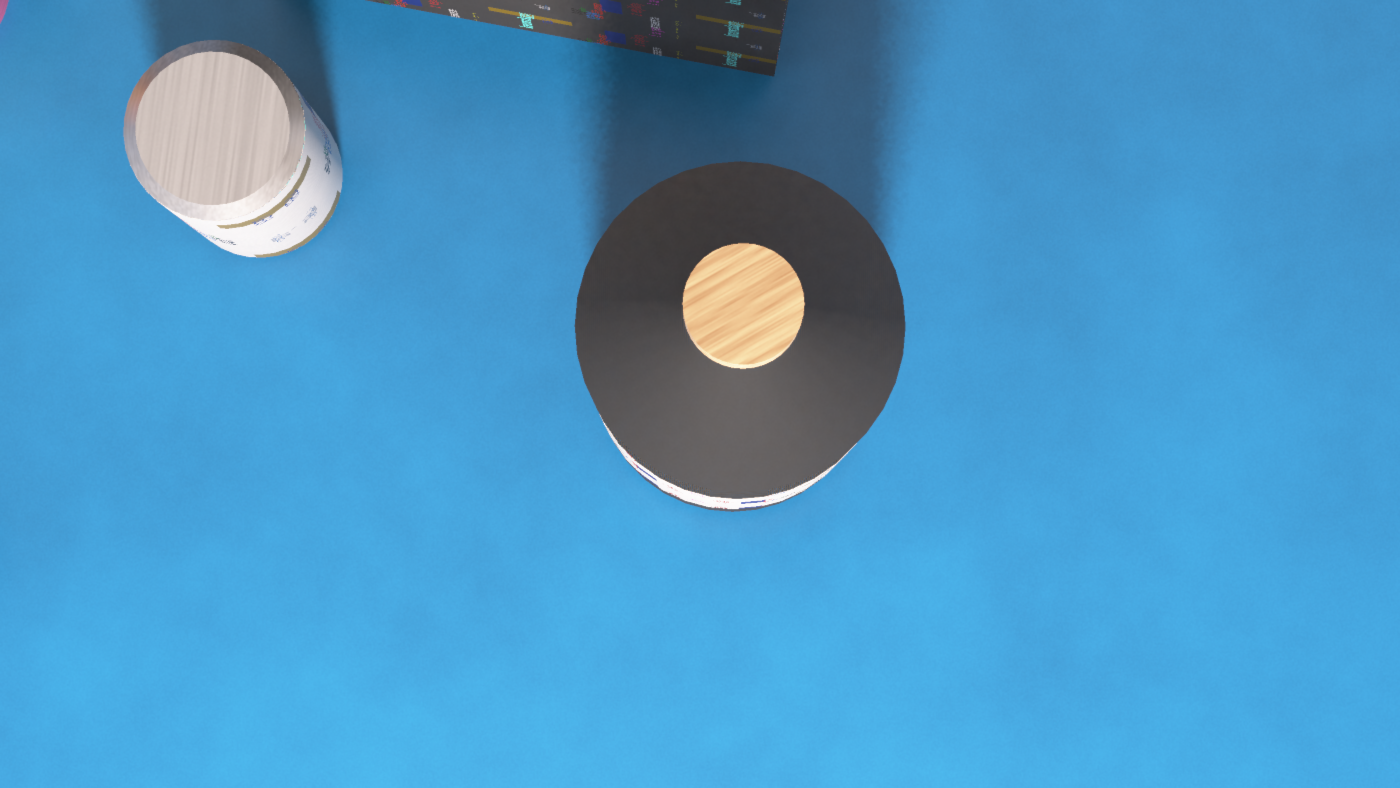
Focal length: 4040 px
Prompt: Of the two, point (579, 301) and point (1087, 605), which one is farther back?
Response: Point (1087, 605).

Prompt: Of the two, the can at (233, 148) and the bottle at (739, 333), which one is farther back?
Response: The can.

Prompt: Of the two, point (98, 534) and point (716, 311), which one is farther back?
Response: Point (98, 534).

Prompt: What distance is there between the can at (233, 148) and the bottle at (739, 333)?
Response: 24cm.

Prompt: Camera-to-point (1103, 696) range?
Response: 130cm.

Prompt: Tell me the distance from the viewpoint to point (629, 192).
Response: 131cm.

Prompt: What's the camera depth reading for point (726, 23)?
Response: 121cm.

